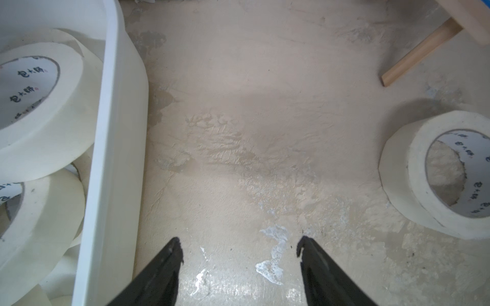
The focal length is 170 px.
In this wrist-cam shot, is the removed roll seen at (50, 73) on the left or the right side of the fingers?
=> Left.
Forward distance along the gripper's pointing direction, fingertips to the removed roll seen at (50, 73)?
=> 9.4 cm.
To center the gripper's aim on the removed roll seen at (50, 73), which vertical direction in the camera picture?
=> Up.
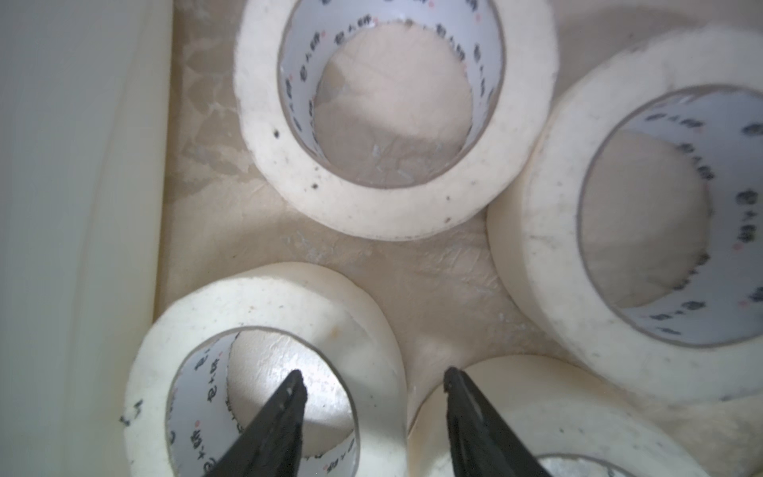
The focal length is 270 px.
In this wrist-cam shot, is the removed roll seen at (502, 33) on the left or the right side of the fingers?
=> Right.
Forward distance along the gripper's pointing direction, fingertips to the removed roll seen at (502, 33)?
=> 4.9 cm.
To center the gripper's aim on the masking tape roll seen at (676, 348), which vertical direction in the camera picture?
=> Up.
